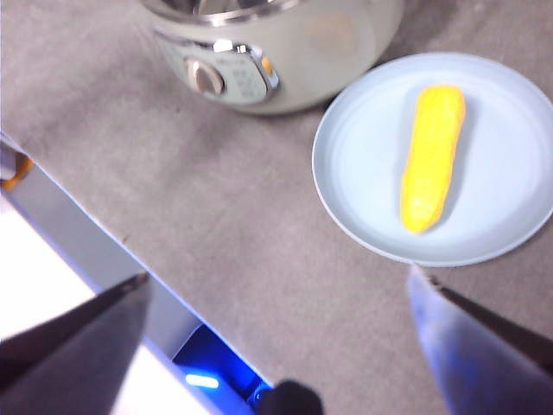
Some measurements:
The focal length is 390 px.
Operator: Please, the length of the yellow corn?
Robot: 12.7 cm
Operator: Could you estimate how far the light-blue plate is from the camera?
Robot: 36.0 cm
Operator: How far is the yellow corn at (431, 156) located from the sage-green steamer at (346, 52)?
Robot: 11.5 cm
